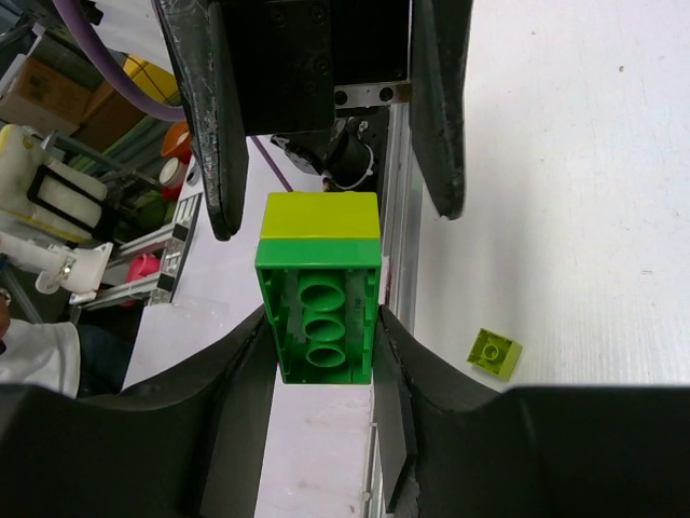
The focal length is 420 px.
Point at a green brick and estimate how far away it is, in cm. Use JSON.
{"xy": [494, 353], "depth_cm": 35.4}
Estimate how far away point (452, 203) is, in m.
0.12
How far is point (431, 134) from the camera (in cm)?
12.5
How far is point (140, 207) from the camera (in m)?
3.53
